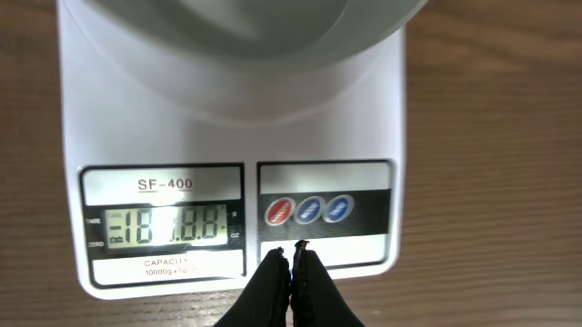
how far the display at 140,227 from the white scale at 229,163
A. 9.3 cm
B. 18.2 cm
C. 4.8 cm
C

Determine whether the display is narrower than 4 cm.
A. Yes
B. No
A

How long is the display from one end to the other?
A. 5.1 cm
B. 2.9 cm
C. 0.9 cm
D. 1.6 cm
A

